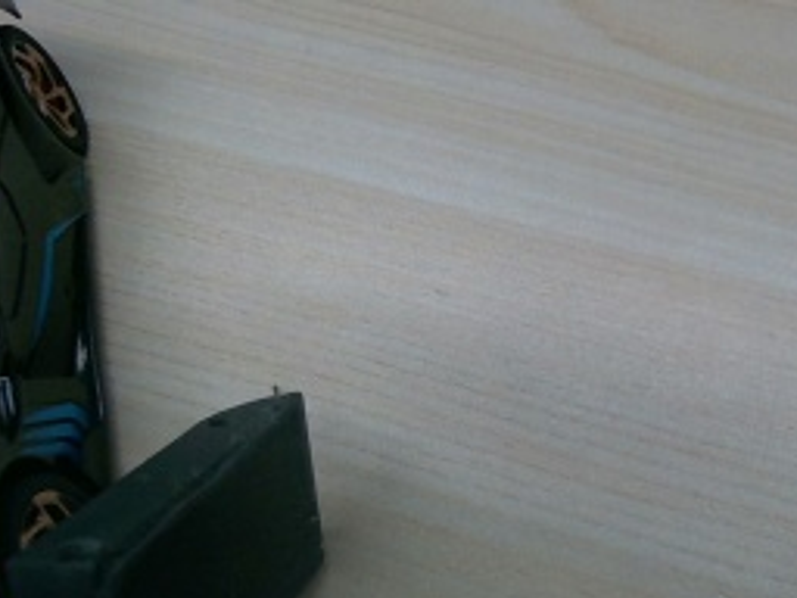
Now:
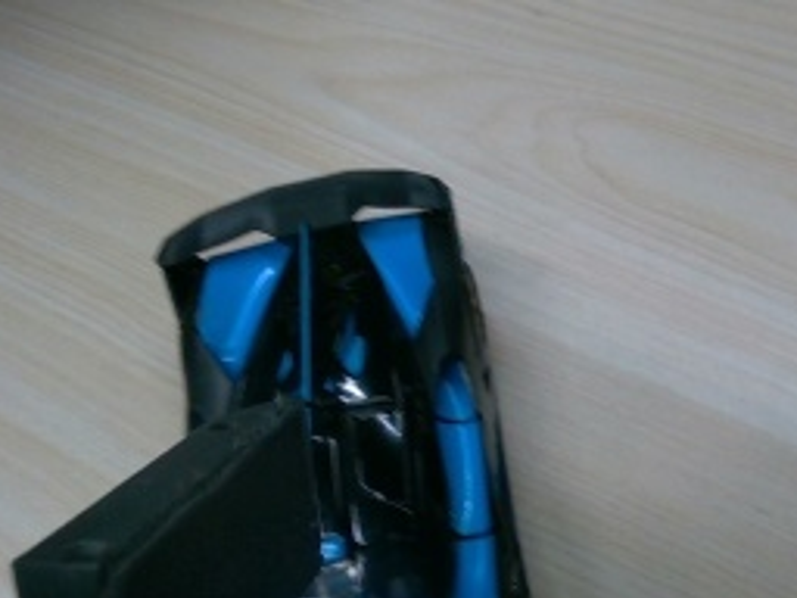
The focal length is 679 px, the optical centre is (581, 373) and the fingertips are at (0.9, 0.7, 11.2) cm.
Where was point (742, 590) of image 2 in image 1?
[409, 384]
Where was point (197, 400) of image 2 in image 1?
out of view
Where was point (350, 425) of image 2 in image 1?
out of view
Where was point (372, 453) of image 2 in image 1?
out of view
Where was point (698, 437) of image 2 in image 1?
[359, 220]
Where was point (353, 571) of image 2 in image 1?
out of view
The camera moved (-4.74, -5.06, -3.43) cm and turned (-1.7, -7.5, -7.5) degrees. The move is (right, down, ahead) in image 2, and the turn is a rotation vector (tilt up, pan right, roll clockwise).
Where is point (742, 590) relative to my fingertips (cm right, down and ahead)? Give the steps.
In image 1: (409, 384)
Lens distortion: small
Corrected for the turn = (409, 384) rotated by (1.7, 7.5, 7.5) degrees = (502, 348)
Shift in y = 348 − 590 = -242 px
Pixels from centre = 348 − 373 = -25 px
Depth = (focal length × move down − pixels from centre × move ahead) ÷ shift = (679 × (-5.06) − (-25) × (-3.43)) ÷ (-242) = (-3435.74 − 85.75) ÷ (-242) = -3521.49 ÷ (-242) = 14.6 cm
Right of the camera = (x − centre x) × depth ÷ focal length = (742 − 581) × 14.6 ÷ 679 = 3.5 cm
Down from the camera = (y − centre y) × depth ÷ focal length = (590 − 373) × 14.6 ÷ 679 = 4.7 cm
Offset = (right, down, depth) − fingertips = (3.5, 4.7, 14.6) − (0.9, 0.7, 11.2) = (2.6, 4.0, 3.4) cm
Between the fingers? no
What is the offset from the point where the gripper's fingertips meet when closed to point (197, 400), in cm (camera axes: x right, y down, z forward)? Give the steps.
In image 1: out of view, so can't triangulate
Estimated depth ≈ 13.7 cm
Right of the camera = (x − centre x) × depth ÷ focal length = (197 − 581) × 13.7 ÷ 679 = -7.7 cm
Down from the camera = (y − centre y) × depth ÷ focal length = (400 − 373) × 13.7 ÷ 679 = 0.5 cm
Offset = (right, down, depth) − fingertips = (-7.7, 0.5, 13.7) − (0.9, 0.7, 11.2) = (-8.6, -0.2, 2.5) cm
Between the fingers? no
